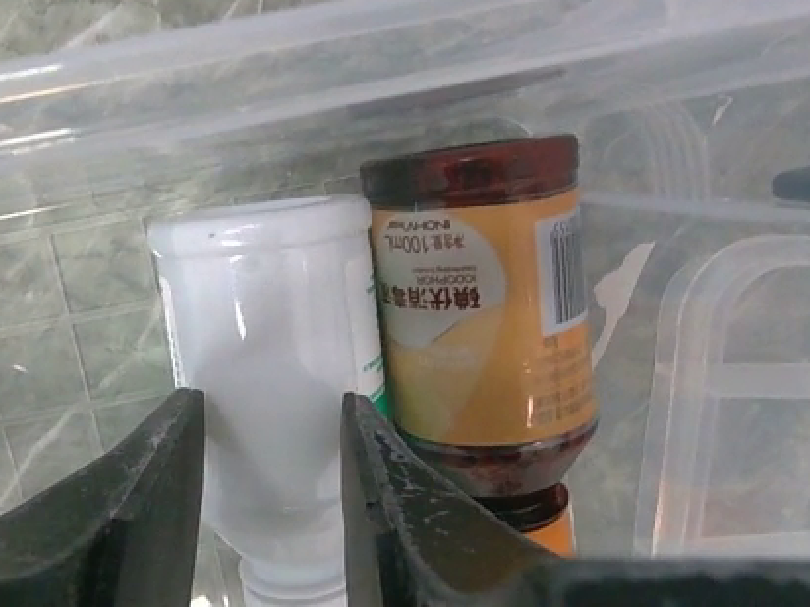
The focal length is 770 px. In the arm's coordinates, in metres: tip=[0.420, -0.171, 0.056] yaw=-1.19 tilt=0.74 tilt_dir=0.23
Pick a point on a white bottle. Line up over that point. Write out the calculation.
White bottle: pixel (266, 285)
Spot straight below the gripper: (313, 418)
Error right in the picture: about -0.009 m
Error up in the picture: about 0.025 m
Picture right, in the arm's axes = (cos(yaw), sin(yaw)) = (cos(-1.19), sin(-1.19)) = (0.372, -0.928)
Picture up, in the arm's axes = (-sin(yaw), cos(yaw)) = (0.928, 0.372)
Move = error right * picture right + error up * picture up = -0.009 * (0.372, -0.928) + 0.025 * (0.928, 0.372) = (0.020, 0.018) m
New position = tip + move = (0.420, -0.171) + (0.020, 0.018) = (0.440, -0.153) m
Length of the move = sqrt(0.020^2 + 0.018^2) = 0.027 m
Already lined up (within 0.02 m)? 0.027 >= 0.02, so no
